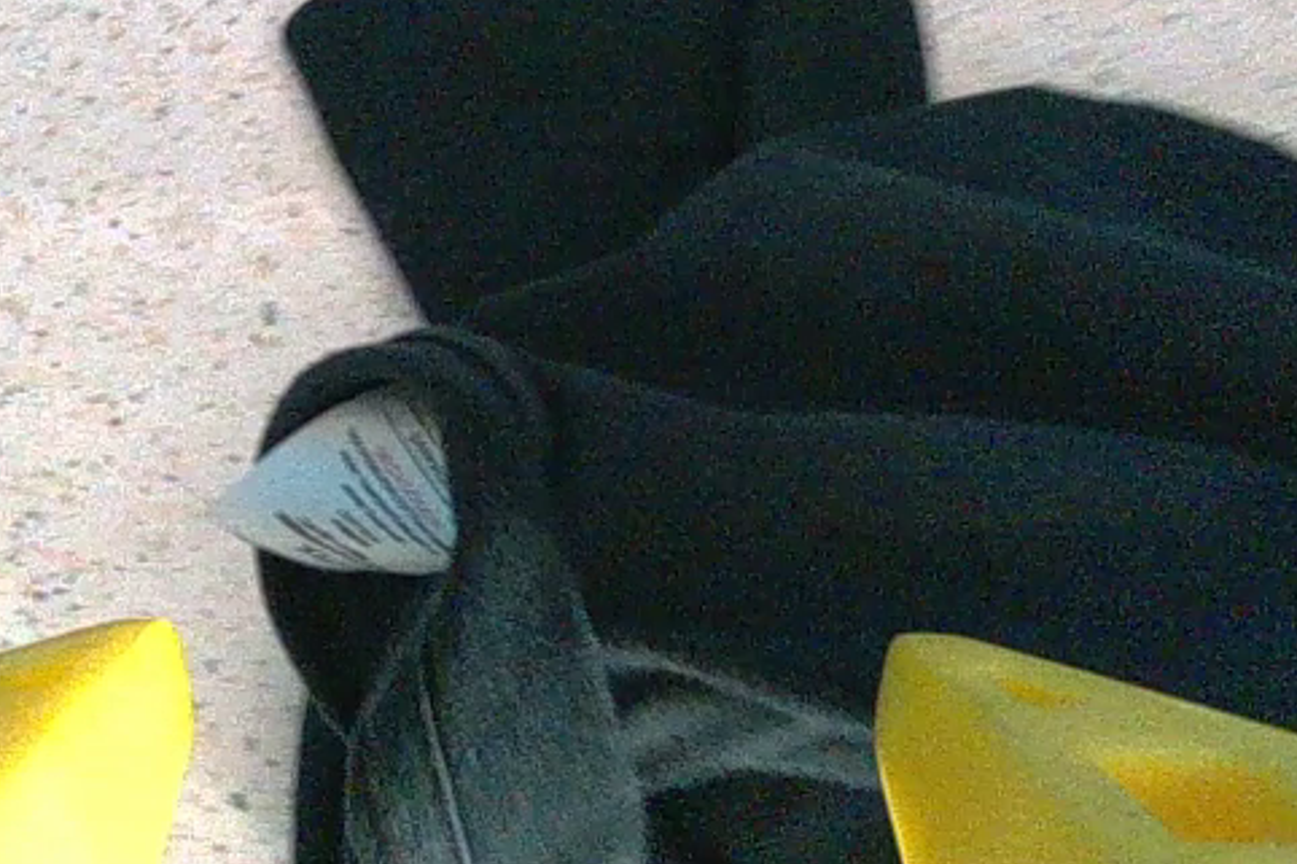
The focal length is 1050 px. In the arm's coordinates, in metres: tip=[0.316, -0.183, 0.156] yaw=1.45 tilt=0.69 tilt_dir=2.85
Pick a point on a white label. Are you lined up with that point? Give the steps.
White label: at (345, 488)
Where the gripper would land if lowered vertically: (513, 668)
Offset right in the picture: about -0.020 m
Offset up in the picture: about 0.020 m
Picture right, in the arm's axes = (cos(yaw), sin(yaw)) = (cos(1.45), sin(1.45)) = (0.121, 0.993)
Picture up, in the arm's axes = (-sin(yaw), cos(yaw)) = (-0.993, 0.121)
Move = offset right * picture right + offset up * picture up = -0.020 * (0.121, 0.993) + 0.020 * (-0.993, 0.121) = (-0.022, -0.017) m
New position = tip + move = (0.316, -0.183) + (-0.022, -0.017) = (0.294, -0.200) m
Length of the move = sqrt((-0.022)^2 + (-0.017)^2) = 0.028 m
Lined up (within 0.02 m)? 0.028 >= 0.02, so no
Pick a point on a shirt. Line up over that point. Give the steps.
Shirt: at (867, 356)
Where the gripper would land if lowered vertically: (513, 668)
Offset right in the picture: about 0.057 m
Offset up in the picture: about 0.039 m
Picture right, in the arm's axes = (cos(yaw), sin(yaw)) = (cos(1.45), sin(1.45)) = (0.121, 0.993)
Picture up, in the arm's axes = (-sin(yaw), cos(yaw)) = (-0.993, 0.121)
Move = offset right * picture right + offset up * picture up = 0.057 * (0.121, 0.993) + 0.039 * (-0.993, 0.121) = (-0.032, 0.061) m
New position = tip + move = (0.316, -0.183) + (-0.032, 0.061) = (0.284, -0.122) m
Length of the move = sqrt((-0.032)^2 + 0.061^2) = 0.069 m
Lined up before moving (within 0.02 m)? 0.069 >= 0.02, so no
